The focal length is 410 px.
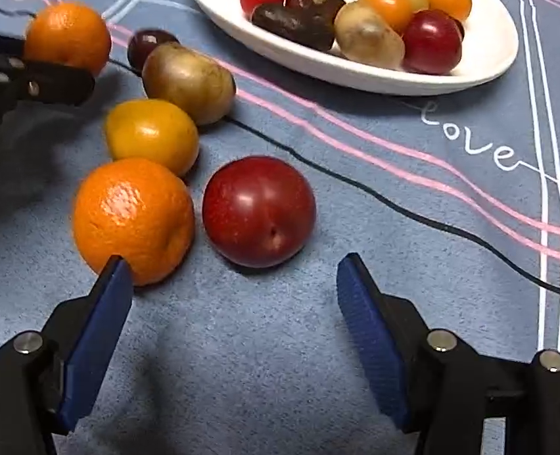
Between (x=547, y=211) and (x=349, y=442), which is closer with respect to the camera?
(x=349, y=442)

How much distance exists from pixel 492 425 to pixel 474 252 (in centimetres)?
7.8

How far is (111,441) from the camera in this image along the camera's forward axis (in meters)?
0.117

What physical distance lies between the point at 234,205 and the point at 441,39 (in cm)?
16.0

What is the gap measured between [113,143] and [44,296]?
69mm

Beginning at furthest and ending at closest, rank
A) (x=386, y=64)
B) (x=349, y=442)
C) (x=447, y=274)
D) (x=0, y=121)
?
(x=386, y=64) → (x=447, y=274) → (x=349, y=442) → (x=0, y=121)

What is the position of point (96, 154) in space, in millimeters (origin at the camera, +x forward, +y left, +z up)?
(176, 87, 33)

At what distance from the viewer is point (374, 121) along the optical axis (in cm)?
20.9

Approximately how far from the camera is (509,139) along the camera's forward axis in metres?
0.214

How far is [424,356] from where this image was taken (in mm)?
80

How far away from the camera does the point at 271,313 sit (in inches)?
5.98

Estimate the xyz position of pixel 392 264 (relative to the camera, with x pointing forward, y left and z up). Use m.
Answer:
(0.166, -0.047, -0.016)

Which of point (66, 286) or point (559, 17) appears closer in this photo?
point (66, 286)

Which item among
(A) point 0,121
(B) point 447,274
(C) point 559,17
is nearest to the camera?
(A) point 0,121

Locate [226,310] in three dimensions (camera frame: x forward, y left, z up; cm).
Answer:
(14.9, 1.9, -3.2)

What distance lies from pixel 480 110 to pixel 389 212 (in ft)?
0.362

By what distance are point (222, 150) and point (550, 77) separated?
0.854 ft

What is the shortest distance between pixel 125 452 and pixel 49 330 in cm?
6.5

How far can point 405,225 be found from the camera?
176 millimetres

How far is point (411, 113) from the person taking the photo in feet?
0.698

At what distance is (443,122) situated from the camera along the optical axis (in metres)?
0.213

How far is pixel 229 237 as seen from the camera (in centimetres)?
13.9

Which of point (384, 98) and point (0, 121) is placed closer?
point (0, 121)
